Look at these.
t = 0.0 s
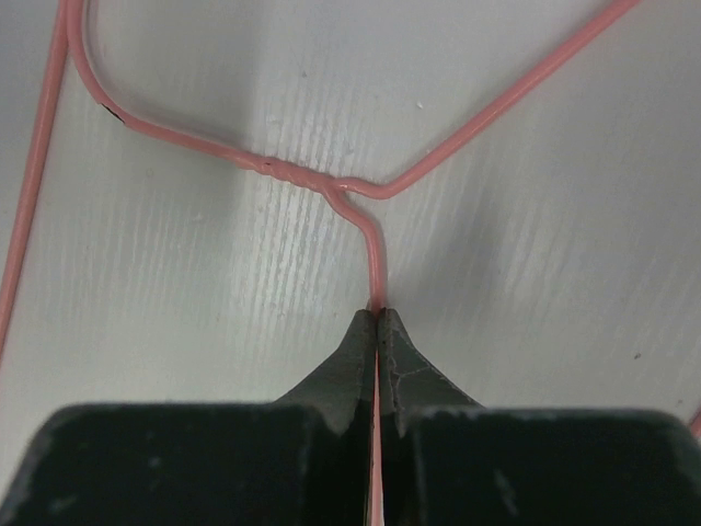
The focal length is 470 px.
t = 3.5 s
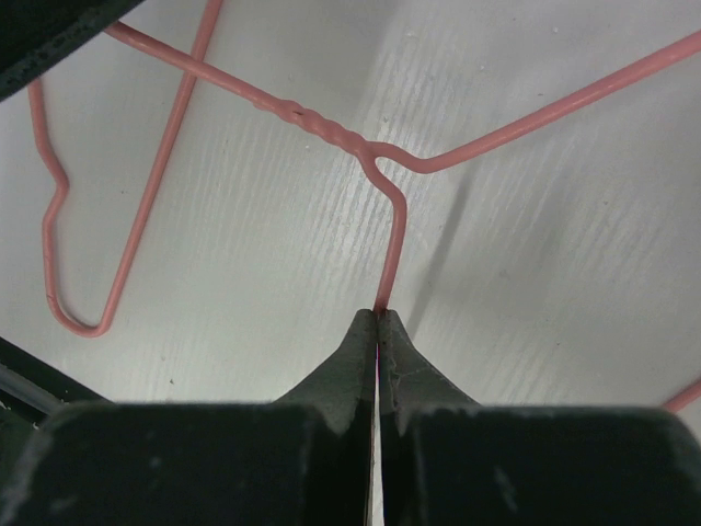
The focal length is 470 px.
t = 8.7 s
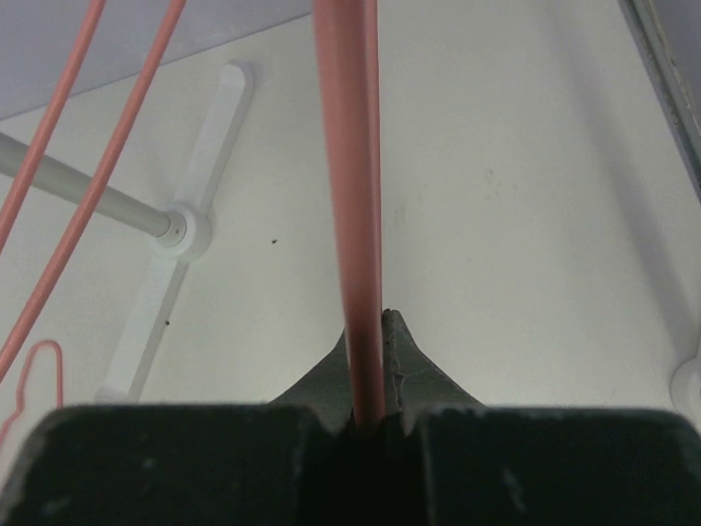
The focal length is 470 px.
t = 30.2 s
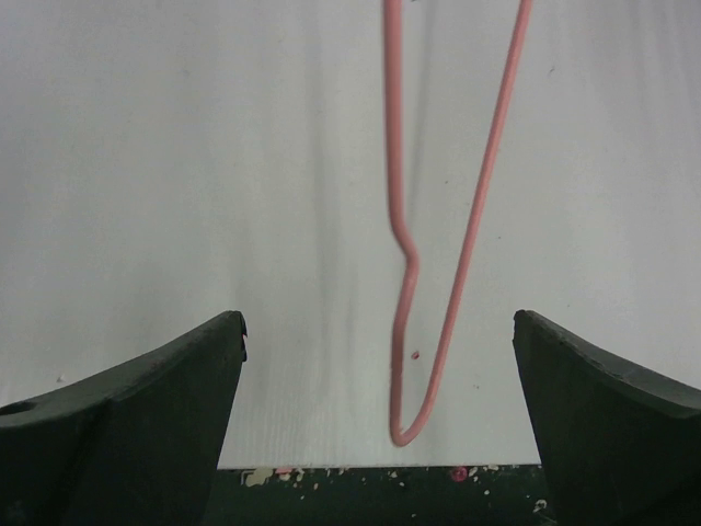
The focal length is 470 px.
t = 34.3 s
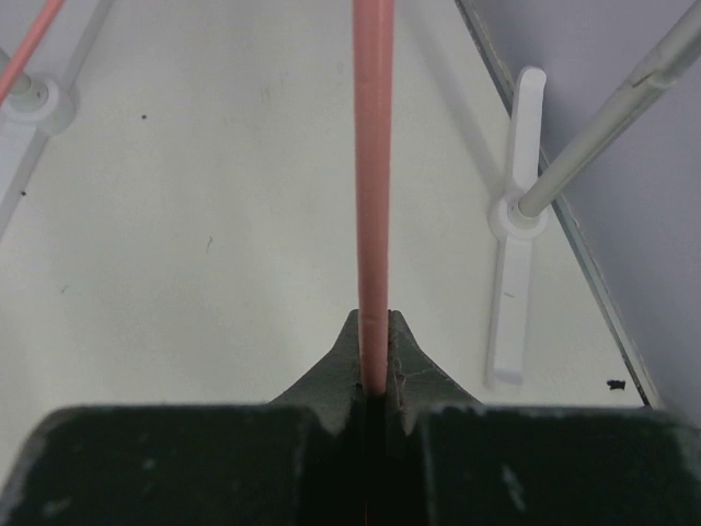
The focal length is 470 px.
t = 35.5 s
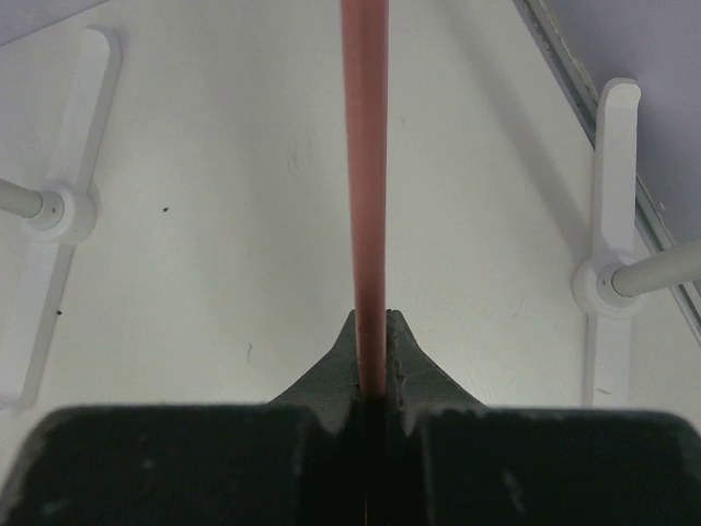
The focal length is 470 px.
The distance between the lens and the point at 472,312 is 41 cm.
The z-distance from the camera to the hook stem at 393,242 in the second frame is 17 cm.
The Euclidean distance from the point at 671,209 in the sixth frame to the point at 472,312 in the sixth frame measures 21 cm.
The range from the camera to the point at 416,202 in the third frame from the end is 29 cm.
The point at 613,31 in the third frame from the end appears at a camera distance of 45 cm.
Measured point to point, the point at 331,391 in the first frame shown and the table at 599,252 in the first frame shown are 9 cm apart.
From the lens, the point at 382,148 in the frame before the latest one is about 7 cm away.
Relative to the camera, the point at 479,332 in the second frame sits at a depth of 17 cm.
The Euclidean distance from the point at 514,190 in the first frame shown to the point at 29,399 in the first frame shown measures 19 cm.
